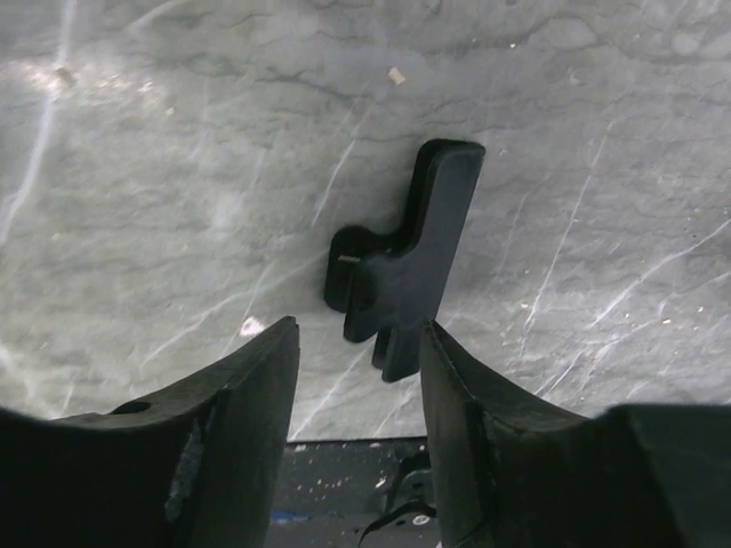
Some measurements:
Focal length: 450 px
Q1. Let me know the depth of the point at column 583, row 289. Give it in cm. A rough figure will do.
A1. About 19 cm.

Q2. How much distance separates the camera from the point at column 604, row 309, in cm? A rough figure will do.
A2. It's 20 cm away.

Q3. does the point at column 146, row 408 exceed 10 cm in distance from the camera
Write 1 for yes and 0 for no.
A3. 0

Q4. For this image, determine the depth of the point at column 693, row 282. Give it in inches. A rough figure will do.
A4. Its depth is about 8 in.

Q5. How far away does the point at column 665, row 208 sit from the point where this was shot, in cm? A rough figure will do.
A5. Around 17 cm.

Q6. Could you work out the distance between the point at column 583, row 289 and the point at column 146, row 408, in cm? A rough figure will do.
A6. About 17 cm, straight-line.

